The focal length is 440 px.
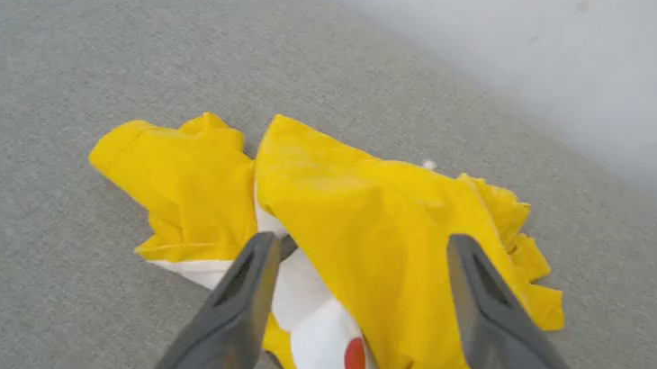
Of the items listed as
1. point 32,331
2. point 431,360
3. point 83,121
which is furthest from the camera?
point 83,121

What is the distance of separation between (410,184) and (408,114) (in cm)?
12.3

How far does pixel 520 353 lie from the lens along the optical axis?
72 mm

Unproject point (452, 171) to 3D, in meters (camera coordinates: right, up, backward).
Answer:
(0.086, 0.009, -0.308)

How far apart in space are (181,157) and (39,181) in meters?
0.092

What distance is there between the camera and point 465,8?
1.378ft

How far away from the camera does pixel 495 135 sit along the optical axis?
33.9 cm

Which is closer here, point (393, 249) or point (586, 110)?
point (393, 249)

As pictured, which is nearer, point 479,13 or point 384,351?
point 384,351

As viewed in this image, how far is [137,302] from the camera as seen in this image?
0.794 feet

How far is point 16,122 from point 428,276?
10.46 inches

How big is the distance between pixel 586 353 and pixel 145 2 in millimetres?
394

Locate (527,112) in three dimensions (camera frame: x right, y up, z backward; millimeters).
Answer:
(210, 77, -459)

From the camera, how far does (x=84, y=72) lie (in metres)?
0.308

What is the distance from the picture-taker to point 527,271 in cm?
27.3

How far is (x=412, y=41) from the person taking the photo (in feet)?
1.609

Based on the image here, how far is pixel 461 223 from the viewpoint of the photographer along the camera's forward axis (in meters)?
0.211

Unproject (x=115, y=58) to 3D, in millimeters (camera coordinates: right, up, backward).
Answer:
(-147, 87, -319)

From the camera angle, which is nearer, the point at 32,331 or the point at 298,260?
the point at 298,260

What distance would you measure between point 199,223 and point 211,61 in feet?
0.473

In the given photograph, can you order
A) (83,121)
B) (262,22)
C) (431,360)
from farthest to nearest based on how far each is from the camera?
(262,22) > (83,121) > (431,360)

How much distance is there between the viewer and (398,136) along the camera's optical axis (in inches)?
12.56

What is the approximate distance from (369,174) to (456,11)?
0.280 meters
